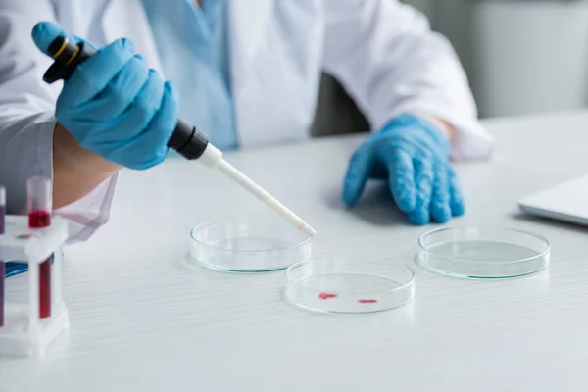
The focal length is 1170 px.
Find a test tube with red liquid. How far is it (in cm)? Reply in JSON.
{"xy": [41, 221], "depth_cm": 70.6}
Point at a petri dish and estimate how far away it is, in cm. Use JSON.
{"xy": [483, 252], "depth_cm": 87.4}
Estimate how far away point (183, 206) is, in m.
0.985
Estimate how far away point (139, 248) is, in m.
0.878
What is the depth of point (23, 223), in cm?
71.1
